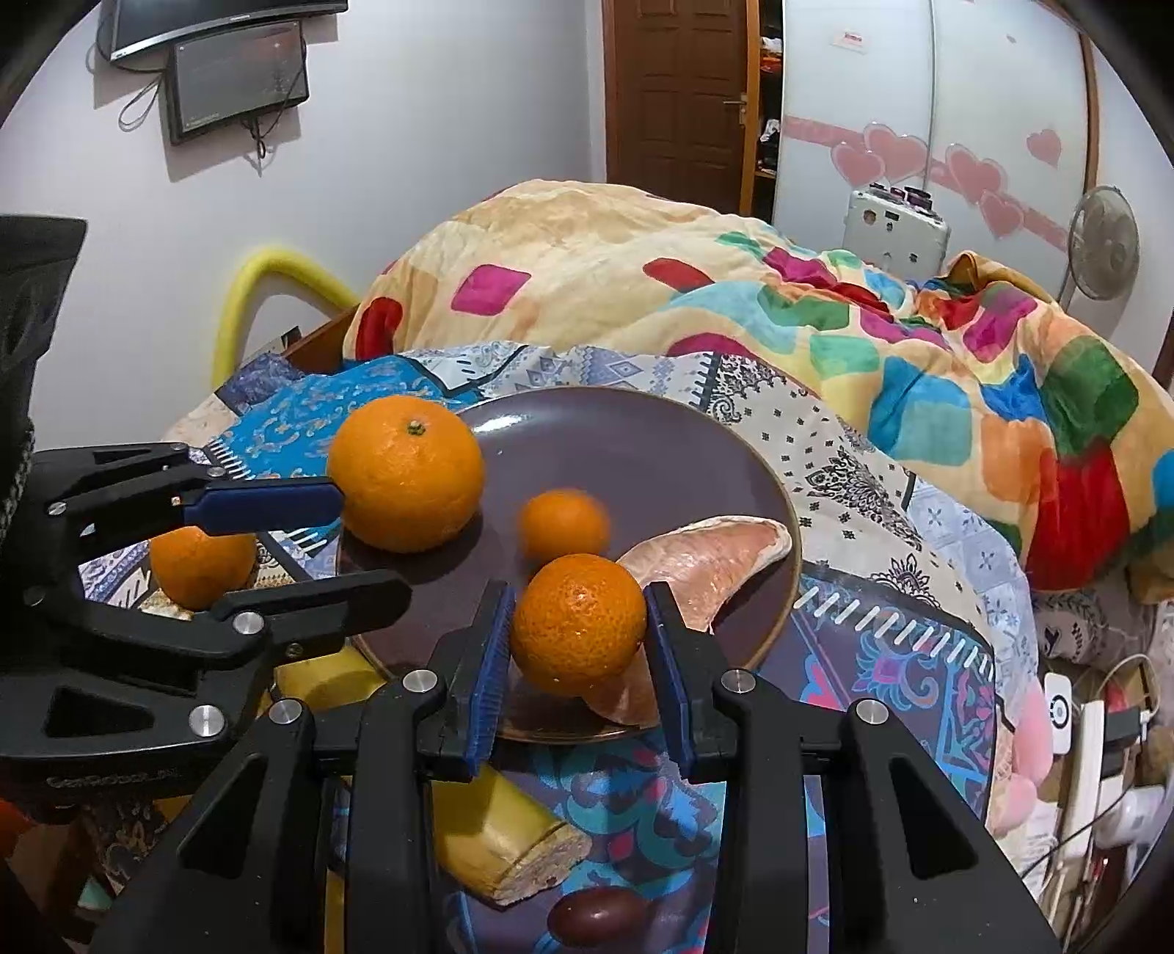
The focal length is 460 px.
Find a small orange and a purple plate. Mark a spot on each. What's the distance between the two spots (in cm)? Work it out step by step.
Small orange: at (578, 624), depth: about 9.8 cm
Purple plate: at (661, 456), depth: about 22.7 cm
Offset in the image plane: about 6.3 cm
Depth offset = 22.7 - 9.8 = 12.9 cm
Straight-line distance = sqrt(offset in the image plane^2 + depth offset^2) = sqrt(6.3^2 + 12.9^2) = 14.4 cm
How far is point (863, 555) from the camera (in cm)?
17.2
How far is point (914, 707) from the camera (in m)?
0.12
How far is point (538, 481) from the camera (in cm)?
21.9
